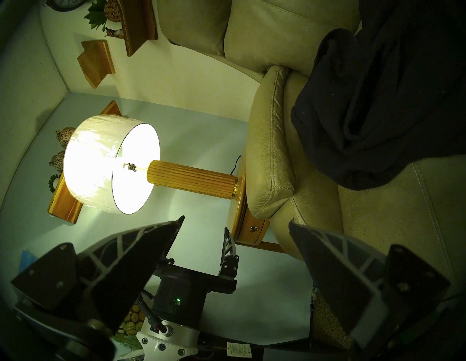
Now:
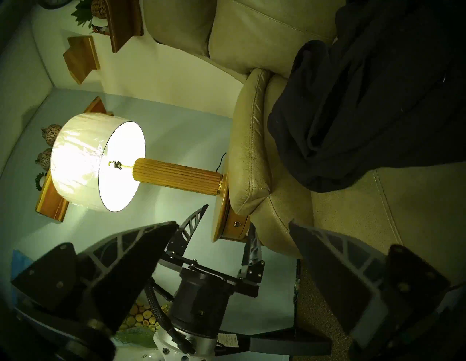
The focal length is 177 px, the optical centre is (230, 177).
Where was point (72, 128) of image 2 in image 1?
[86, 129]
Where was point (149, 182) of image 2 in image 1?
[163, 184]
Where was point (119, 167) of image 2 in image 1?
[134, 169]
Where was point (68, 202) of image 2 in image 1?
[81, 204]
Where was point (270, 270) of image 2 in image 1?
[285, 278]
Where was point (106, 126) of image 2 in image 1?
[120, 127]
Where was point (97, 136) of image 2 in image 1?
[111, 137]
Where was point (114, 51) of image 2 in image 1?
[129, 54]
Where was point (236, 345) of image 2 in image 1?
[249, 355]
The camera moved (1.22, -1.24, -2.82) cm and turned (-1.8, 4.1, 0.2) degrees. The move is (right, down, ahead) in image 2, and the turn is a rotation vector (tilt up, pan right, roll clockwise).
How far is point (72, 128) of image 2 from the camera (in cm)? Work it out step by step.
In image 1: (86, 129)
Lens distortion: too large to triangulate
Depth ≈ 63.5 cm
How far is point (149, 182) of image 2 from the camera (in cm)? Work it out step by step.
In image 1: (163, 184)
Lens distortion: small
Without the rotation = (163, 184) rotated by (1.8, -4.1, -0.2) degrees = (148, 179)
Shift in y = 179 − 182 = -3 px, too small to triangulate
Depth ≈ 83.6 cm
